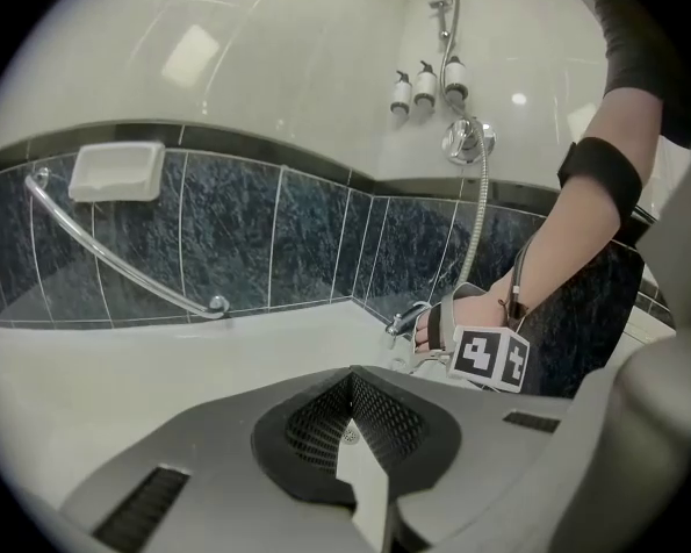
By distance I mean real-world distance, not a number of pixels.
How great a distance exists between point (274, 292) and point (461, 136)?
643mm

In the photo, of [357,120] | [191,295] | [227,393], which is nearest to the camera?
[227,393]

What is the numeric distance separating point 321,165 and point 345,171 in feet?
0.284

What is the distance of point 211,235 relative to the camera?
1.164ft

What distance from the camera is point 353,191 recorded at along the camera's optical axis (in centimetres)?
55.2

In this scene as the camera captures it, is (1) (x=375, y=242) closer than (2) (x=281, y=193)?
No

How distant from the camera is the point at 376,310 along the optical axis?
24.21 inches

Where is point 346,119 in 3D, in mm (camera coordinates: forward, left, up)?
(435, -1, 487)

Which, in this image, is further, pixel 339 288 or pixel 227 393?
pixel 339 288

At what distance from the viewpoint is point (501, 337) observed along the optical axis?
5.79 inches

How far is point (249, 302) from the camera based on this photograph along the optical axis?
465 mm

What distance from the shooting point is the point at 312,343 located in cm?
48.3

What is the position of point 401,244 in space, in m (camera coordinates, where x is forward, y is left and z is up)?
(0.522, -0.172, 0.099)

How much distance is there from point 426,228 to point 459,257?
0.404 ft

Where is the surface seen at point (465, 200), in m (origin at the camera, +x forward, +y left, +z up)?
(0.361, -0.293, 0.189)

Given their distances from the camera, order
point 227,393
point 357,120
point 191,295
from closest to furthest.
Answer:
point 227,393
point 191,295
point 357,120

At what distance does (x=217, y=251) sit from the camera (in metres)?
0.374

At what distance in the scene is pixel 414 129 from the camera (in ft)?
1.456

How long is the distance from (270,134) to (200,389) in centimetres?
60.6

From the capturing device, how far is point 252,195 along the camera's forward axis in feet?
1.253

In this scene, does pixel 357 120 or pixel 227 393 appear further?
pixel 357 120

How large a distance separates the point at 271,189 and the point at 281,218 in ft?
0.265

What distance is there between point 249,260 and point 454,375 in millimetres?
494
